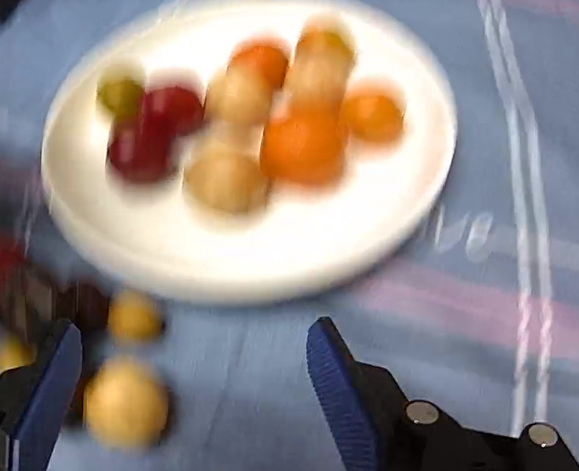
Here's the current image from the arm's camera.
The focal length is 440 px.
For this image, determine the depth of point [96, 395]. (Unit: millimeters) Answer: around 166 mm
please estimate depth for point [548, 36]
(Unit: millimeters) Answer: around 309 mm
Between point [97, 406] and point [23, 470], which is nearer the lens? Answer: point [23, 470]
Estimate, in the real 3D scene, the distance from point [97, 406] to point [472, 201]. (Unit: millimeters) Answer: around 218 mm
What distance is there between point [548, 36] and point [297, 1] in millimeters? Answer: around 224 mm
please estimate depth for point [310, 23]
(Unit: millimeters) Answer: around 302 mm
What depth would a depth sensor at the camera report for point [297, 1] in millimeters? Answer: around 313 mm
